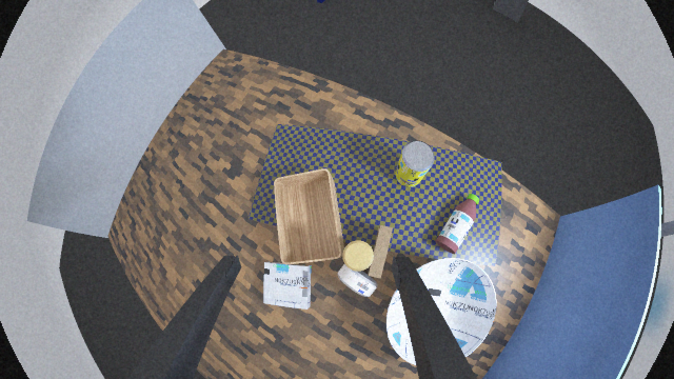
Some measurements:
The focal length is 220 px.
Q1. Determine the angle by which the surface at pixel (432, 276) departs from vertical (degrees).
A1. 46

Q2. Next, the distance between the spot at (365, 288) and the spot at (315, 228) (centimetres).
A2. 19

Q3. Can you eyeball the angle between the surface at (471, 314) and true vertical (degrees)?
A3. 39

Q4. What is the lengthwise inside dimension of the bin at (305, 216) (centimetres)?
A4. 18

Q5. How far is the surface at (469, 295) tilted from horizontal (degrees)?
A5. 48

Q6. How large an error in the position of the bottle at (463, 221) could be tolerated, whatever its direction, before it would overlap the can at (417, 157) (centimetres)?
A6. 10

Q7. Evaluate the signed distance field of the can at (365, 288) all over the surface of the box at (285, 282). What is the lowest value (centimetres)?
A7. 7

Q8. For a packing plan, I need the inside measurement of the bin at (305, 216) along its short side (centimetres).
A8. 12

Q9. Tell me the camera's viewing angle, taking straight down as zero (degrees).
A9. 16

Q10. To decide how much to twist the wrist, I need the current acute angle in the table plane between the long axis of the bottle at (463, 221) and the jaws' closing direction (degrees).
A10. 52

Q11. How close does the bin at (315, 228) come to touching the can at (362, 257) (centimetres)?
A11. 1

